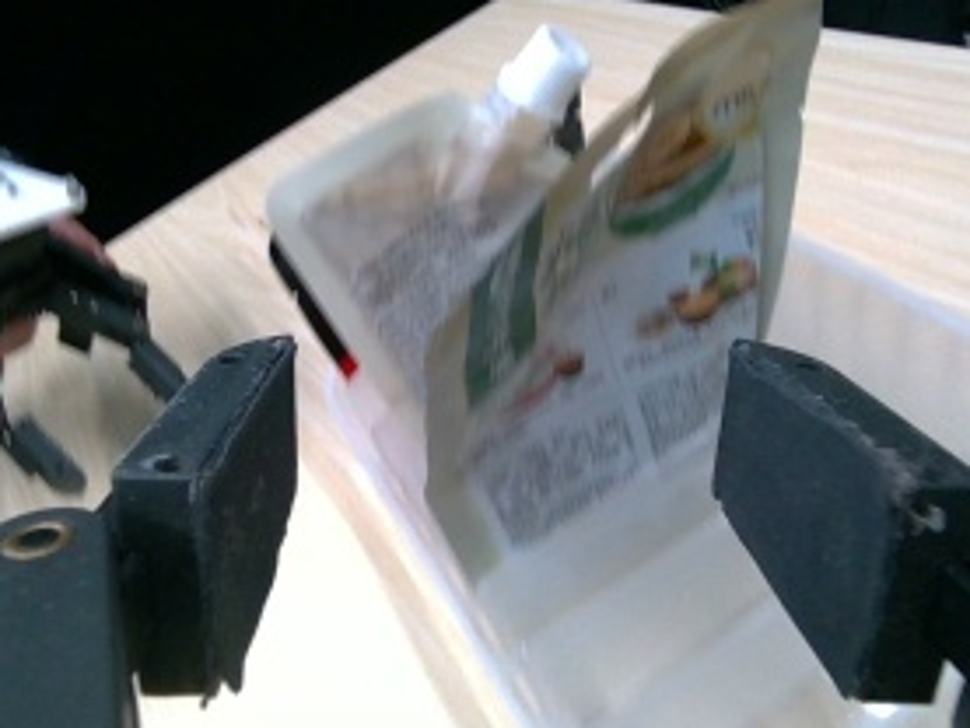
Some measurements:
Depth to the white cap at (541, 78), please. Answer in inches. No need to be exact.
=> 8 in
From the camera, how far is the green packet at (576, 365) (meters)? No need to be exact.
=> 0.20 m
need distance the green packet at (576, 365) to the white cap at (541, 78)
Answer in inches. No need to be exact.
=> 3 in
